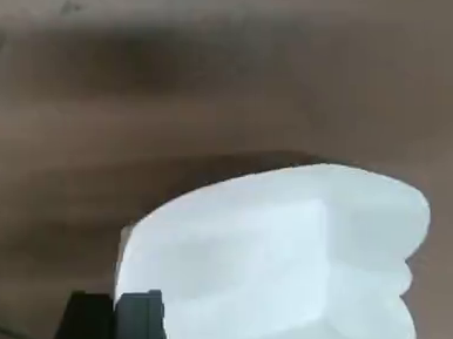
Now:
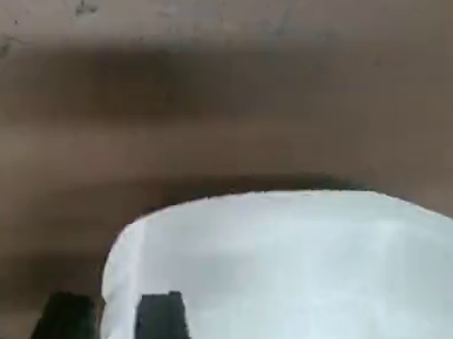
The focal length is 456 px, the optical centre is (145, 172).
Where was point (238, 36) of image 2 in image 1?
[210, 28]
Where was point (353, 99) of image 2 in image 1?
[316, 82]
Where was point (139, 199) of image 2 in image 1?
[123, 177]
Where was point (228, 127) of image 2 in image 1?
[202, 110]
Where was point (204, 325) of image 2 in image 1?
[185, 287]
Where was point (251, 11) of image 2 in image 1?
[221, 4]
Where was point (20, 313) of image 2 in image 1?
[20, 280]
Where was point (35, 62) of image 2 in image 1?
[26, 55]
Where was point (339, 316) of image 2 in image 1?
[305, 277]
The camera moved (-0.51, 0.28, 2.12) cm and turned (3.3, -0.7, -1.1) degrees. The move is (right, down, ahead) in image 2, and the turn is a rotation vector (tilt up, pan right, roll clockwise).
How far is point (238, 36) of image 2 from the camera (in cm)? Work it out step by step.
In image 1: (210, 28)
Lens distortion: small
With the camera's turn undone = (210, 28) rotated by (-3.3, 0.7, 1.1) degrees = (217, 57)
Disparity in x = 217 - 238 = -21 px
Pixels from centre = 217 - 145 = 72 px
Depth = (focal length · move right - pixels from centre · move ahead) / disparity = (456 · (-0.51) - 72 · 2.12) / (-21) = (-232.56 - 152.64) / (-21) = -385.2 / (-21) = 18.3 cm
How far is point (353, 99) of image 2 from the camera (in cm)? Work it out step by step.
In image 1: (316, 82)
Lens distortion: small
With the camera's turn undone = (316, 82) rotated by (-3.3, 0.7, 1.1) degrees = (322, 112)
Disparity in x = 322 - 353 = -31 px
Pixels from centre = 322 - 145 = 177 px
Depth = (focal length · move right - pixels from centre · move ahead) / disparity = (456 · (-0.51) - 177 · 2.12) / (-31) = (-232.56 - 375.24) / (-31) = -607.8 / (-31) = 19.6 cm
